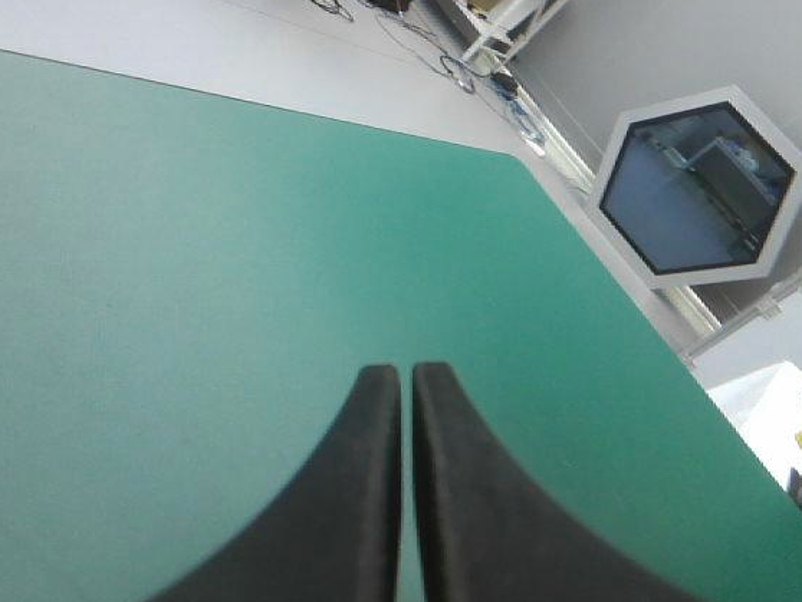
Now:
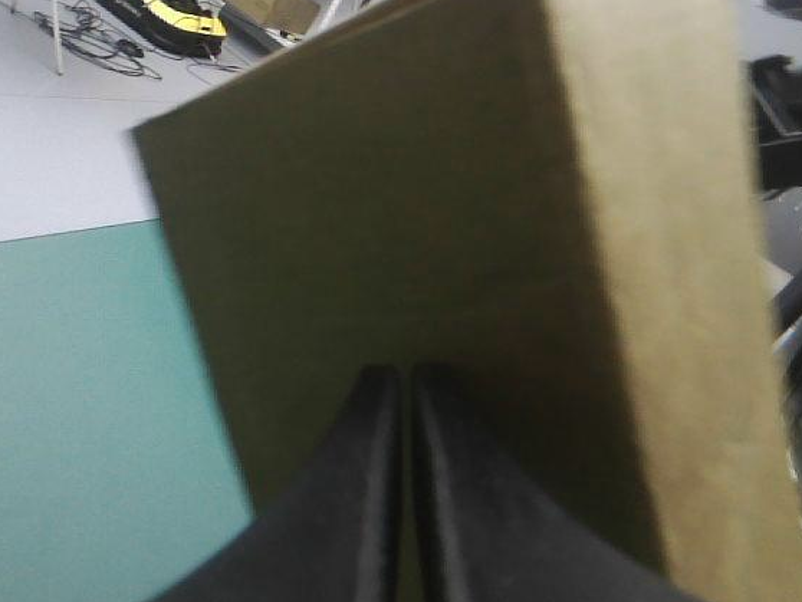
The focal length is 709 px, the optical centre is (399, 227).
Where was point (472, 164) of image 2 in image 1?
out of view
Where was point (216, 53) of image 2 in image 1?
[404, 10]
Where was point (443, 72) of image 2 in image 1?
out of view
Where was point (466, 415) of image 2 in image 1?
on the gripper
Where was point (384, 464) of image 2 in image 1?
on the gripper
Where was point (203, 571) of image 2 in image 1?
on the gripper
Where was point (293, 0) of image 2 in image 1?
out of view
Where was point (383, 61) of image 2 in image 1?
out of view
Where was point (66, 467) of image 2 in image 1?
[392, 325]
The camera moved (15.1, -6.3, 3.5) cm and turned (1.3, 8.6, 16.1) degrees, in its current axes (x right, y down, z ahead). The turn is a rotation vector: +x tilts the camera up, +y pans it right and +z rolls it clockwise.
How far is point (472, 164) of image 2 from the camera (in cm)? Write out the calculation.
Same point in image 1: out of view, so can't triangulate
Estimated depth ~ 10.1 cm
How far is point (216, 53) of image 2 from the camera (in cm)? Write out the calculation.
Same point in image 1: (404, 10)
Lens distortion: small
With the camera's turn undone = (404, 10) rotated by (-1.3, -8.6, -16.1) degrees = (239, 46)
Disparity in x = 239 - 216 = 23 px
Pixels from centre = 239 - 399 = -160 px
Depth = (focal length * move right - pixels from centre * move ahead) / disparity = (709 * 15.1 - (-160) * 3.5) / 23 = (10705.9 - (-560)) / 23 = 11265.9 / 23 = 489.8 cm
